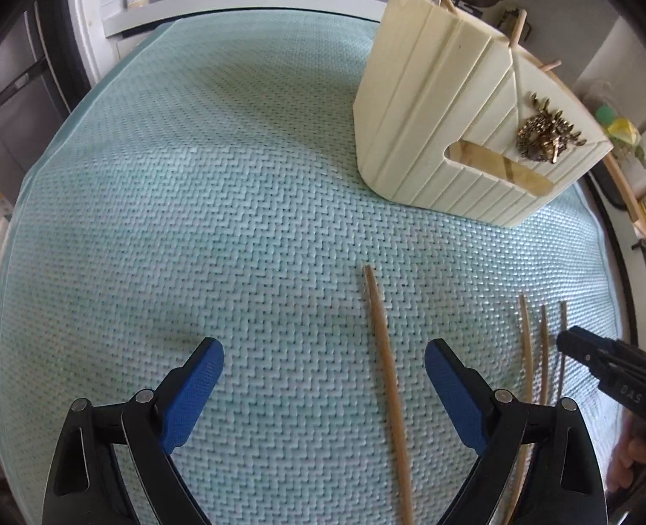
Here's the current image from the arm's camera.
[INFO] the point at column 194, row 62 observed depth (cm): 21.4
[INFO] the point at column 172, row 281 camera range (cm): 12.8
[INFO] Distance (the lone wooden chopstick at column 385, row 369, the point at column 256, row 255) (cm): 9.3
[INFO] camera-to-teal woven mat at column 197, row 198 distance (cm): 14.8
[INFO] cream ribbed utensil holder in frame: Y
